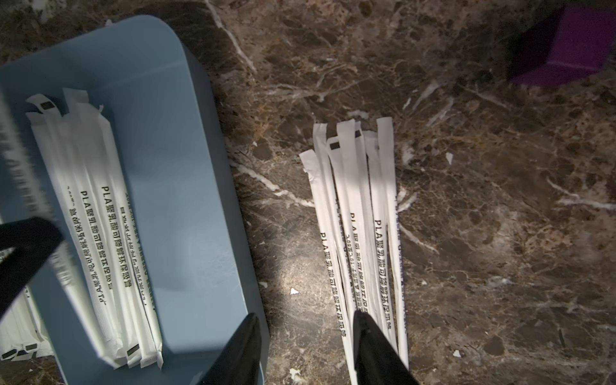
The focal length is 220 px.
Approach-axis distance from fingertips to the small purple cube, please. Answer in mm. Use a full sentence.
In the gripper's forward direction, the gap from the tips to the small purple cube measures 83 mm.
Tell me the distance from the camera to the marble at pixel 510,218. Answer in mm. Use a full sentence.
Along the camera's viewing axis, the marble at pixel 510,218 is 164 mm out.
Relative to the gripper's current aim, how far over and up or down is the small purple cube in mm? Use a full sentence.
Lining up the fingers on the small purple cube means moving them 141 mm to the right and 109 mm up.
